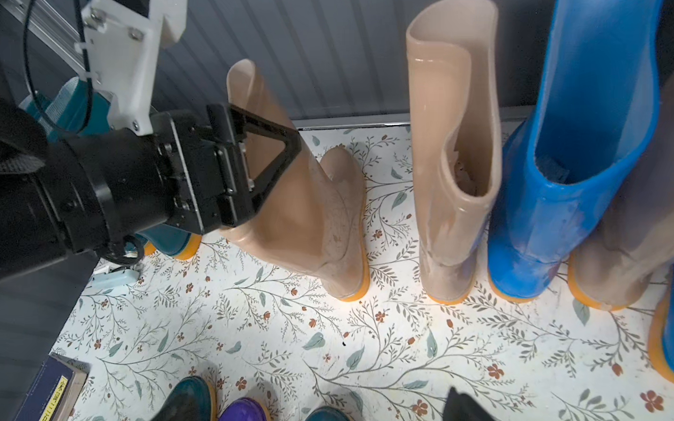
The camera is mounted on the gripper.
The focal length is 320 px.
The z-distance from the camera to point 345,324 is 42 centimeters.
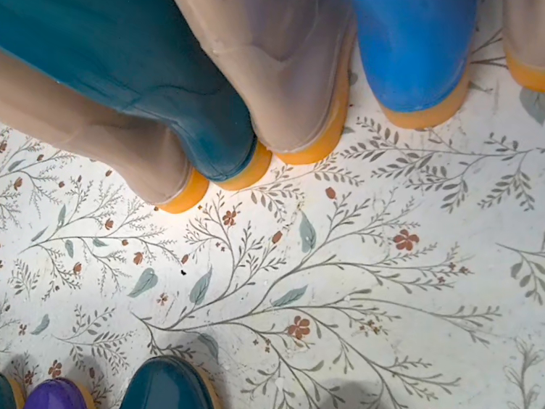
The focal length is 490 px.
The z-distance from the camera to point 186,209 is 43 centimeters.
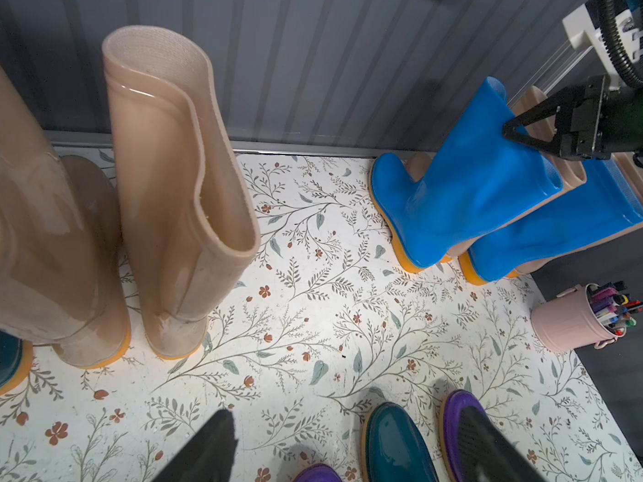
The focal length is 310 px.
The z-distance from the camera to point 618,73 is 26 centimeters.
